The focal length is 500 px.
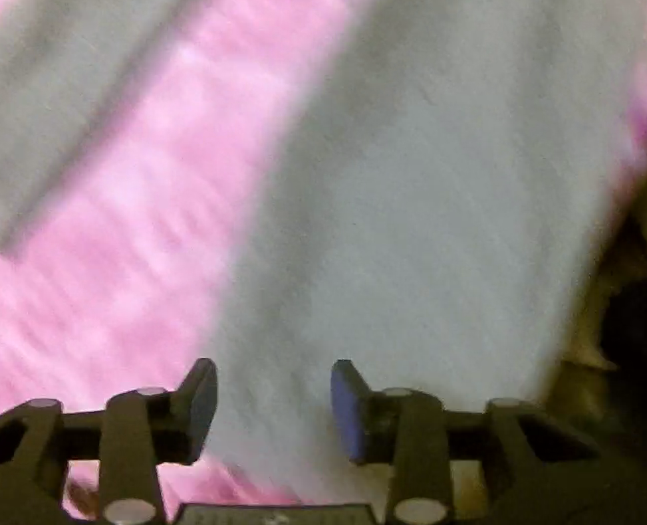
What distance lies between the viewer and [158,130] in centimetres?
29.8

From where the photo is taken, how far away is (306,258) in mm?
263

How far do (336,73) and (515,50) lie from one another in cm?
10.3

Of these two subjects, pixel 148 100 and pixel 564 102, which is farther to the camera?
pixel 148 100

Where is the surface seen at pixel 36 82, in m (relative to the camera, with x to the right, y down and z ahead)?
(-0.216, -0.139, 0.318)

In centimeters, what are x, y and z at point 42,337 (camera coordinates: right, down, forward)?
(-19.0, 5.1, 30.0)

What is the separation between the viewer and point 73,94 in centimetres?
31.2

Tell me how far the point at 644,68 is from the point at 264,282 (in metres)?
0.264

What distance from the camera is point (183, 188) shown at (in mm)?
287

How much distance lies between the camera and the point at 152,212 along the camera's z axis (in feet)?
0.956

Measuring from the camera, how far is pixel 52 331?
298 millimetres

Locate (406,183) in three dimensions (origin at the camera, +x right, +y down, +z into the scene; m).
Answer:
(0.044, -0.041, 0.257)

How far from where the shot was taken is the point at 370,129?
0.260 m

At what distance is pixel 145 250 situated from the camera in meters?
0.289

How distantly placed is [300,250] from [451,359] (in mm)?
97

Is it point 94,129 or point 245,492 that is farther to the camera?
point 94,129

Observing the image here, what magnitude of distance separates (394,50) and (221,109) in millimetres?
108

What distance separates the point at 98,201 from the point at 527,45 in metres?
0.281

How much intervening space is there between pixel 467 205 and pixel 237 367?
148 millimetres

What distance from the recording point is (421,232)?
25.5 cm
